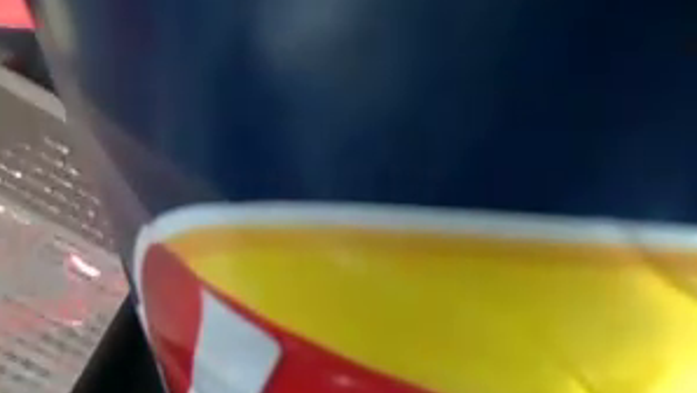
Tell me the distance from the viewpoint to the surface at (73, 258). 51.3 cm
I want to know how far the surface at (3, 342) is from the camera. 45.0 cm
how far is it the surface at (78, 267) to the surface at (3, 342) 7.5 cm
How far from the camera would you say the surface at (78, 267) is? 51.0 cm
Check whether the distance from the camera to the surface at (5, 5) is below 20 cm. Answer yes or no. no
